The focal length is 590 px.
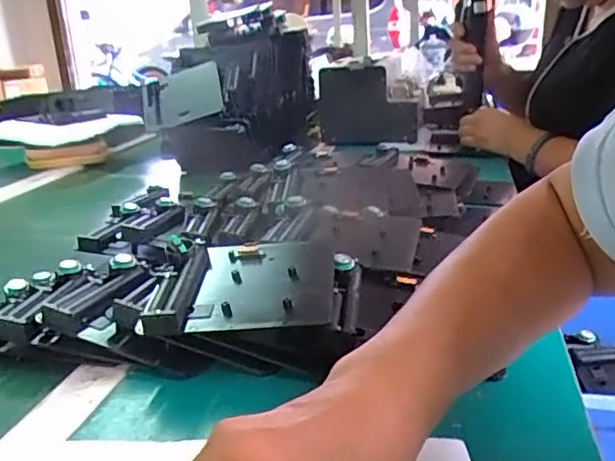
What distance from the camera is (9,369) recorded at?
43.5 cm

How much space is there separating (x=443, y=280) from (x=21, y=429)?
0.872 ft

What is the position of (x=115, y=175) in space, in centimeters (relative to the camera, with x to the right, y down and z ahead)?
(-32.0, -9.2, 98.1)

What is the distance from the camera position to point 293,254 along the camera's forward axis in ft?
1.528

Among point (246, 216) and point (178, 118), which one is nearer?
point (246, 216)

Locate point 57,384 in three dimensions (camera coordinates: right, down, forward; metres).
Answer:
(-0.176, 0.108, 0.416)

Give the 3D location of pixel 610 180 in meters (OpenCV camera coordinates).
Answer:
(0.146, -0.024, 0.279)

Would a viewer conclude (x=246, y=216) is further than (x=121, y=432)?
Yes

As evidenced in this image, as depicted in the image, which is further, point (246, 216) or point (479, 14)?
point (479, 14)

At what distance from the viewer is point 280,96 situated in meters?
1.132

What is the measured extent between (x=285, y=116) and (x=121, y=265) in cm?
72.2

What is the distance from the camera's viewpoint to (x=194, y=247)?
1.526ft

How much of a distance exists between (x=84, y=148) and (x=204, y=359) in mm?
738

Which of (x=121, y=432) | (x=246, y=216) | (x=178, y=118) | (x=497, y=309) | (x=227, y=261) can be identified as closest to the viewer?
(x=497, y=309)

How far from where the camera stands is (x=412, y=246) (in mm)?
519

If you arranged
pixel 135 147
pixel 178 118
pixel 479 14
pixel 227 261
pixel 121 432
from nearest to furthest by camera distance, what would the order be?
1. pixel 121 432
2. pixel 227 261
3. pixel 178 118
4. pixel 479 14
5. pixel 135 147

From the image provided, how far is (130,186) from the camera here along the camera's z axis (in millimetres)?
994

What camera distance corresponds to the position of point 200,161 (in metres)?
1.019

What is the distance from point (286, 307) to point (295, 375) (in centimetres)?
4.7

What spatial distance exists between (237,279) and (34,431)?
16.5cm

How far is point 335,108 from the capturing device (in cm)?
109.7

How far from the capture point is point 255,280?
1.444 ft

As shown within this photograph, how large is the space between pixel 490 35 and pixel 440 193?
515 millimetres
